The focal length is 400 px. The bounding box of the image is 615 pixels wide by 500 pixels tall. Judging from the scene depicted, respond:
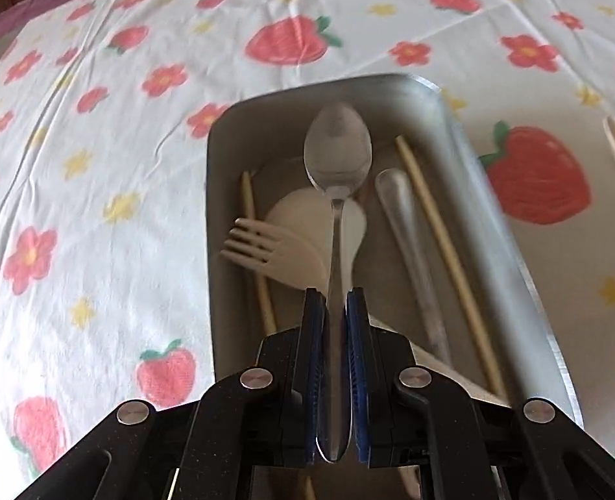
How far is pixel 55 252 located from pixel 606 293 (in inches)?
13.65

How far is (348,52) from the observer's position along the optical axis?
0.960ft

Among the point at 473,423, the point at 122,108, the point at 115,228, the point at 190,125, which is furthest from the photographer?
the point at 122,108

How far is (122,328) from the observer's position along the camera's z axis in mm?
208

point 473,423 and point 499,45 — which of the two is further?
point 499,45

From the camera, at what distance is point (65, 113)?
0.315 meters

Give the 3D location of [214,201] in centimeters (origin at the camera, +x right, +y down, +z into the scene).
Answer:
(-4.3, -2.2, 17.9)

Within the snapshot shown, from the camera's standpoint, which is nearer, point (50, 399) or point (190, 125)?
point (50, 399)

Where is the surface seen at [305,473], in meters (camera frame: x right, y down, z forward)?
(-0.003, 0.102, 0.161)

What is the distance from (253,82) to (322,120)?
159 mm

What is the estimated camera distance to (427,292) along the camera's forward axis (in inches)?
7.50

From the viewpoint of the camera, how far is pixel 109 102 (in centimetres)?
30.9

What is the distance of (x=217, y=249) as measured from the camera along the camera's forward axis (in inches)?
6.64

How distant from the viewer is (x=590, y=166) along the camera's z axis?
21.3 cm

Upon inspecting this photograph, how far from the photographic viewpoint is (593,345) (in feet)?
0.543

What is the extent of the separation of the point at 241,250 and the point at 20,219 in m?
0.215

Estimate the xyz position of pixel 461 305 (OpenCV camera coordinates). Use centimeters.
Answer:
(7.5, 2.9, 18.6)

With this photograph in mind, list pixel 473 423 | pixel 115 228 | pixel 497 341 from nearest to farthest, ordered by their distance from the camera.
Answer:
pixel 473 423, pixel 497 341, pixel 115 228

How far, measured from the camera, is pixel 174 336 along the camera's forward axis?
20.2cm

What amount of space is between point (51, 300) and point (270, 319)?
0.152 meters

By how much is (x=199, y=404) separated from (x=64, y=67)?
1.482 feet

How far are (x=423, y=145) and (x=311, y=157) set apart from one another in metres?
0.098

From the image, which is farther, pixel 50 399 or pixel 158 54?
pixel 158 54
